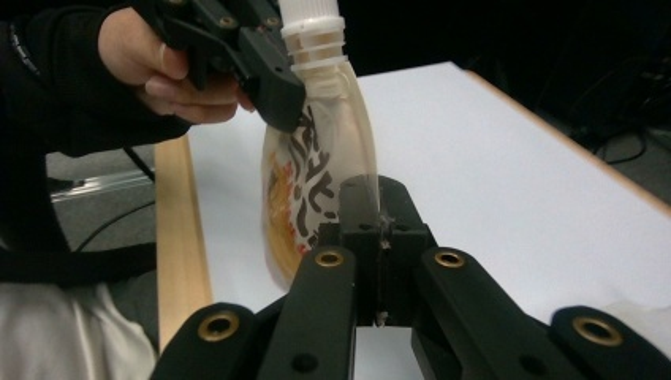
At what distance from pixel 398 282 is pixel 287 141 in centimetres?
8.3

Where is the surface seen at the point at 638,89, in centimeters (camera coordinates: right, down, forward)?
(126.3, -41.6, 142.1)

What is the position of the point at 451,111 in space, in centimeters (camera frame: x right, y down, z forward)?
(18.6, -12.4, 54.8)

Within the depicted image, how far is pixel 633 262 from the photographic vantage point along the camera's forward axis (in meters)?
0.349

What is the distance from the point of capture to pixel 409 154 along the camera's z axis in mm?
470

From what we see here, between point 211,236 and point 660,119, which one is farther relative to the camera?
point 660,119

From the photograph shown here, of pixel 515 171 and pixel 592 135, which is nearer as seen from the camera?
pixel 515 171

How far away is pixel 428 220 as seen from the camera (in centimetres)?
38.6

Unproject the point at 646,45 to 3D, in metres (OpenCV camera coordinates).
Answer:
(1.110, -0.515, 1.221)

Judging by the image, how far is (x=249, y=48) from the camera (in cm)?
13.4

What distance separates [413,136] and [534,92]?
136.7 cm

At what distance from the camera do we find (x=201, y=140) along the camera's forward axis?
1.596 feet

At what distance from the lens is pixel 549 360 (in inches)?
1.90

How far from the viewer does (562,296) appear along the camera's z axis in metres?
0.320

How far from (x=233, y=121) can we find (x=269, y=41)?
40.5cm

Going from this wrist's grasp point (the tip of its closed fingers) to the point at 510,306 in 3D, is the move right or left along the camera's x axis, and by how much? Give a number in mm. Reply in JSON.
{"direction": "right", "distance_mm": 22}

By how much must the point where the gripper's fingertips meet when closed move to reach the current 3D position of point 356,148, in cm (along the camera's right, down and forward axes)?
(-0.3, -1.8, -1.4)

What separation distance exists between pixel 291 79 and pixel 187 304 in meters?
0.279

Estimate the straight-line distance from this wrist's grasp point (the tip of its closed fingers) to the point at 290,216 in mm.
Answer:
48

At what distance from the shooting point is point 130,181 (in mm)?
1290

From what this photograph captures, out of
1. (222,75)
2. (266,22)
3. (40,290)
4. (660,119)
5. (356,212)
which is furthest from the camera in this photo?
(660,119)

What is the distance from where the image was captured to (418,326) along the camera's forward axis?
79mm

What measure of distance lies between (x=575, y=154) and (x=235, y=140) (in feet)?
1.563

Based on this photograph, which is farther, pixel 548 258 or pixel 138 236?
pixel 138 236

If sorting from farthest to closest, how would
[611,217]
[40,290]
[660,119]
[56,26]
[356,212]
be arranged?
[660,119] > [611,217] > [40,290] > [56,26] > [356,212]

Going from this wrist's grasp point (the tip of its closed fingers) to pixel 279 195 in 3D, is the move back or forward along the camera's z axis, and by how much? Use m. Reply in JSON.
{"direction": "forward", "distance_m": 0.043}
